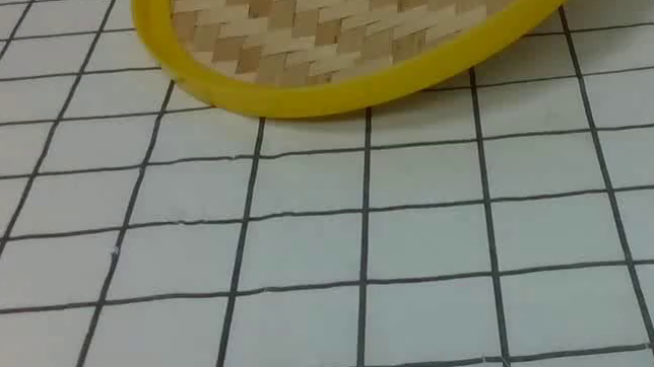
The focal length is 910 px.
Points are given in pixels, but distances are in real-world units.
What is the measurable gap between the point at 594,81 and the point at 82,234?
22.4cm

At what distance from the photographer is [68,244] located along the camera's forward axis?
36.6 cm

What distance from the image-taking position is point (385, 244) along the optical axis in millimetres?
339

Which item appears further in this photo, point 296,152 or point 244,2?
point 244,2

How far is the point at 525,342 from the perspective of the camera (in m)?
0.29

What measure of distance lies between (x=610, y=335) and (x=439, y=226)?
8.0 centimetres

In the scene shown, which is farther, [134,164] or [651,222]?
[134,164]

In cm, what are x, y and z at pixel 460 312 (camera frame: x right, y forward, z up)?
(4.5, 30.7, -4.4)

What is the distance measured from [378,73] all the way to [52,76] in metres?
0.18

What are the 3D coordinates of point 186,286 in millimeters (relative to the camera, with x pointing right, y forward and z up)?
(-51, 338, -37)

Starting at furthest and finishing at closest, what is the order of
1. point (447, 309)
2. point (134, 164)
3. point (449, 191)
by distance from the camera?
1. point (134, 164)
2. point (449, 191)
3. point (447, 309)

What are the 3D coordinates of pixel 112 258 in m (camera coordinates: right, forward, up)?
(-0.080, 0.356, -0.028)

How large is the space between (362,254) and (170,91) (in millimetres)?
152

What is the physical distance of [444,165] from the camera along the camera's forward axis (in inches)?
14.53

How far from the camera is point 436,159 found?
0.37 m

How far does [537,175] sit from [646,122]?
5.7cm

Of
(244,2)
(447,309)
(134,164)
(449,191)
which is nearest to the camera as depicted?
(447,309)

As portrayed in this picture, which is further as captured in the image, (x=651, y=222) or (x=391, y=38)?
(x=391, y=38)

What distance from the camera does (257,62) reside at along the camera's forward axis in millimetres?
431

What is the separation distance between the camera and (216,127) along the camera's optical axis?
0.41 meters

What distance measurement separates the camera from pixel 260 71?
42.5 centimetres

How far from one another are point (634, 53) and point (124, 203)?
23.4 cm

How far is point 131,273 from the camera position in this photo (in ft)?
1.14
